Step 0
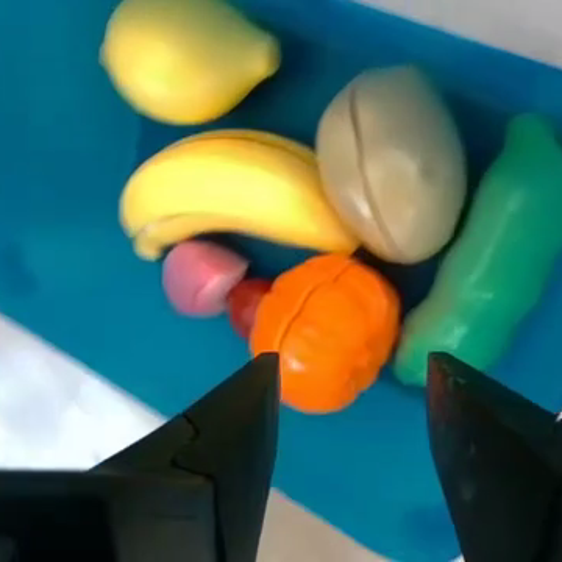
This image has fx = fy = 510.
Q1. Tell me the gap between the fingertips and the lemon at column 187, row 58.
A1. approximately 10.6 cm

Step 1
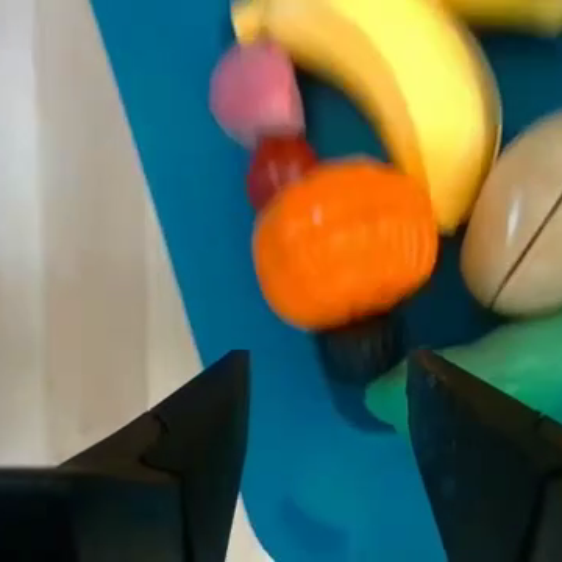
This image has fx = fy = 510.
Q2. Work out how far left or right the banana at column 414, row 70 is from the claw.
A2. 2.2 cm right

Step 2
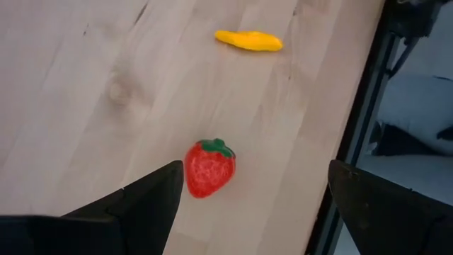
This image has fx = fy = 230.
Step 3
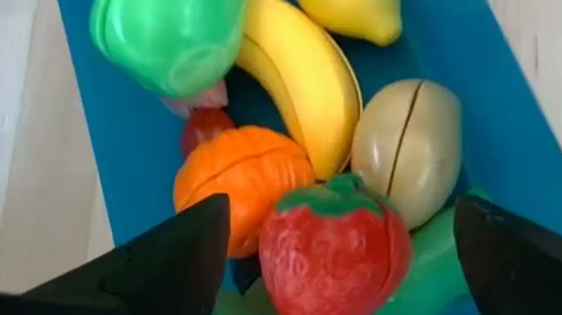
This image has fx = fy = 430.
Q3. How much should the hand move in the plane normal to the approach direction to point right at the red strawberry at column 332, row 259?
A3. 0.4 cm left and 1.0 cm down

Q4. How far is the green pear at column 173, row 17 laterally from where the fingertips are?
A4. 5.2 cm left

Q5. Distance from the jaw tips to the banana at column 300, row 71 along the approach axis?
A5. approximately 6.1 cm

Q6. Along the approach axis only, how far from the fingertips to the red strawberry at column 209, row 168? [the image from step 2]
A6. approximately 5.7 cm

